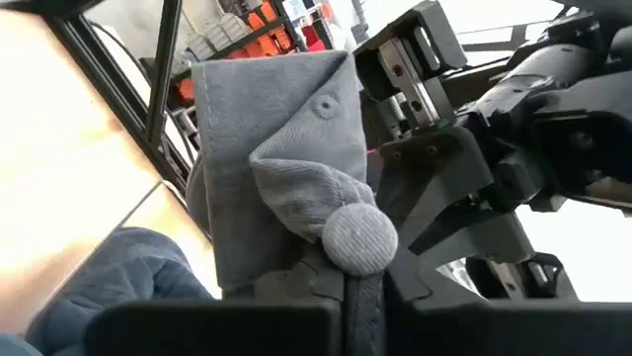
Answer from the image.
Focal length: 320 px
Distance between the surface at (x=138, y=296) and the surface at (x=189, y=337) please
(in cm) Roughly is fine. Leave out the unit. 27
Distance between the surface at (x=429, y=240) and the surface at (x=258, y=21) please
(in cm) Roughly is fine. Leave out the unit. 266
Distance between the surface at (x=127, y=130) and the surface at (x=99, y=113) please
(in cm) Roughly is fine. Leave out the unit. 5
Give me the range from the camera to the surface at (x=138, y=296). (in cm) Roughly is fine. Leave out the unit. 25
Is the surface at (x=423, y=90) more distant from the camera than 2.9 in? yes
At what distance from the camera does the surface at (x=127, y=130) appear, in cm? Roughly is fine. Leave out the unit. 53
